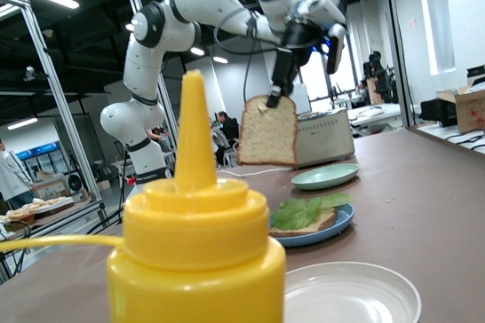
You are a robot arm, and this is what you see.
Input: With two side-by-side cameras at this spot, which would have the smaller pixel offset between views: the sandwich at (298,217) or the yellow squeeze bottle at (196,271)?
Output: the sandwich
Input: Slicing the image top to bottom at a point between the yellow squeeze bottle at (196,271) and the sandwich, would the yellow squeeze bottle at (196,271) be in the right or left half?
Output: left
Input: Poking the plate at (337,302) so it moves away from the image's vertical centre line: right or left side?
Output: left
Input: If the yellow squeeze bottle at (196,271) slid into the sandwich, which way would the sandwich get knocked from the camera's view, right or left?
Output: right
